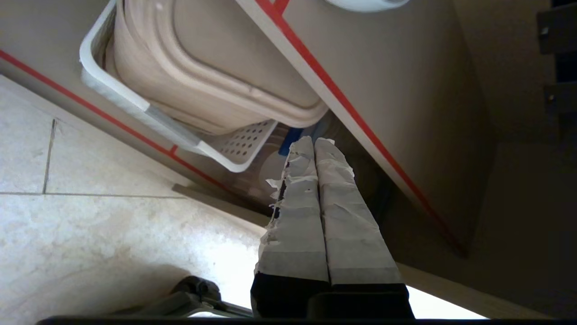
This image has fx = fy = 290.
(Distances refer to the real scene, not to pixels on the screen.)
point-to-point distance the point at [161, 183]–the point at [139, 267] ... 0.19 m
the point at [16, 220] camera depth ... 0.48 m
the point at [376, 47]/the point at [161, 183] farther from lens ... The point at [161, 183]
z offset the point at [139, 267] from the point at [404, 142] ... 0.28 m
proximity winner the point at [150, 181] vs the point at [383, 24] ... The point at [383, 24]
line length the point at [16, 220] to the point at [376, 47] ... 0.61 m
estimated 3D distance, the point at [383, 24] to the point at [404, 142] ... 0.13 m
